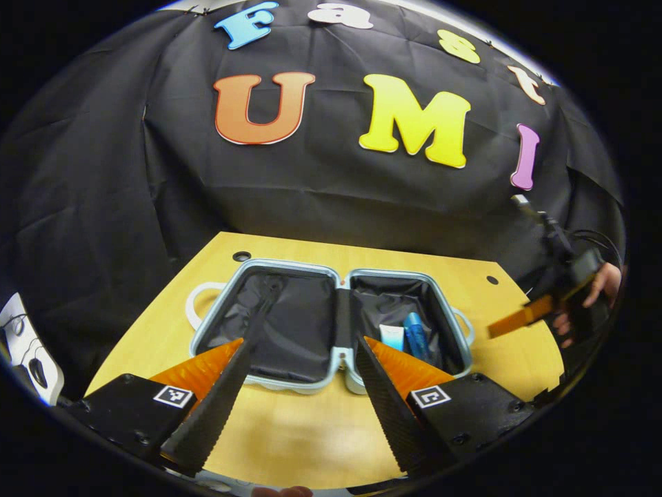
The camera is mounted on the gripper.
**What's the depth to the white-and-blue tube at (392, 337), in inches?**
15.1 inches

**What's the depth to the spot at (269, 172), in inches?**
22.7 inches

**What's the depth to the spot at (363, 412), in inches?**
9.6 inches

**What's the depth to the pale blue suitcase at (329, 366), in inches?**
10.5 inches

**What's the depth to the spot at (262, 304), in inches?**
14.9 inches

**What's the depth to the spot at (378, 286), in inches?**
19.5 inches

